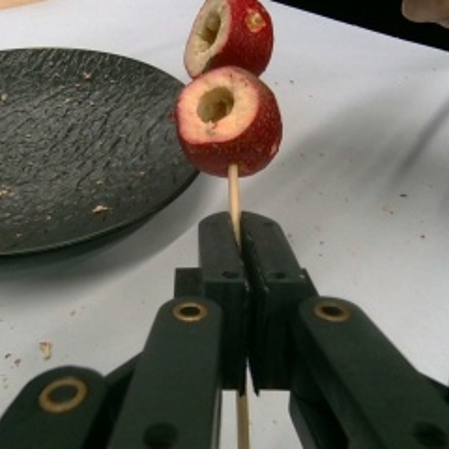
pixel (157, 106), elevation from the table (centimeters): 1.6
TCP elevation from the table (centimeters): 6.5
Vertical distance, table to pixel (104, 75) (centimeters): 1.6
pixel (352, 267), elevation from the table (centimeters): 0.0
